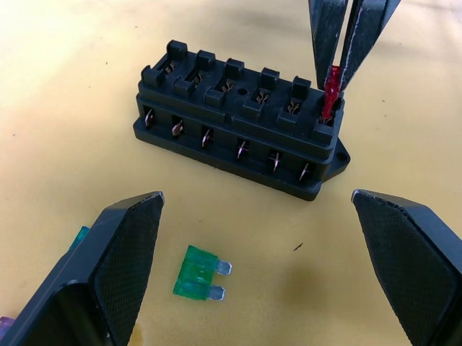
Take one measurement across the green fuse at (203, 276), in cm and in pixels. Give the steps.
Actual size: about 1.8 cm
Opposite edges: (196, 299), (212, 253)
Size in the image = sqrt((212 - 196)^2 + (299 - 253)^2) = 49 px
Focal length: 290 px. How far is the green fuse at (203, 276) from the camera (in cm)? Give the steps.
Distance = focal length * actual size / size in the image = 290 * 1.8 / 49 = 10.7 cm
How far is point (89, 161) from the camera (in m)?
0.140
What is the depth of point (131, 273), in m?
0.073
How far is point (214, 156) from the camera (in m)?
0.138
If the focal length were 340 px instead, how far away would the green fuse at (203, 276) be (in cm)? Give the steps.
Distance = focal length * actual size / size in the image = 340 * 1.8 / 49 = 12.5 cm
